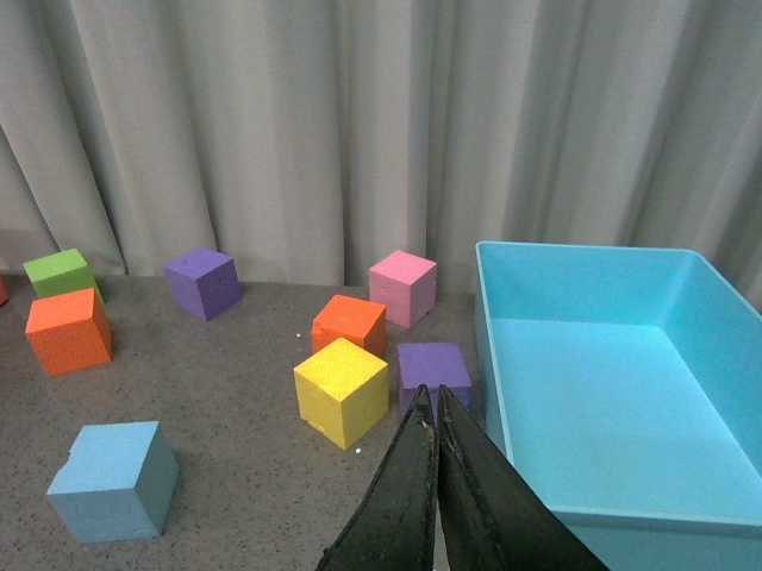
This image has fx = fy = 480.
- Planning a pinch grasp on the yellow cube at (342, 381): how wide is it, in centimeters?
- About 9 centimetres.
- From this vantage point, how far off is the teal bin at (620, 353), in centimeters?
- About 52 centimetres.
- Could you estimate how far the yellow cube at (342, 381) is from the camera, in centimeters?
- About 40 centimetres.
